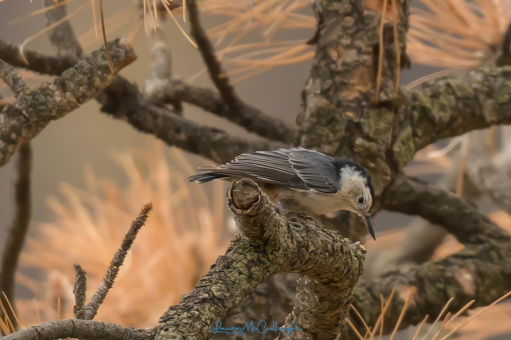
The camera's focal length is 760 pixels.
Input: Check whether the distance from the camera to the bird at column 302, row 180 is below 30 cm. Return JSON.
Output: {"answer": false}
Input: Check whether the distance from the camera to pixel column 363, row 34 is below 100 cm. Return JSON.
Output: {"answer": true}
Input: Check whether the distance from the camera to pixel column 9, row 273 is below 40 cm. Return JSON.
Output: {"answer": false}
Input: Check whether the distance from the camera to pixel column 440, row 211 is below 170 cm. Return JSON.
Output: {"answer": true}
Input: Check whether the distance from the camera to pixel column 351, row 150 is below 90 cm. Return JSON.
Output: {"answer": true}
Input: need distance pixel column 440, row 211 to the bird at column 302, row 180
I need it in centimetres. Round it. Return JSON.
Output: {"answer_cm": 22}
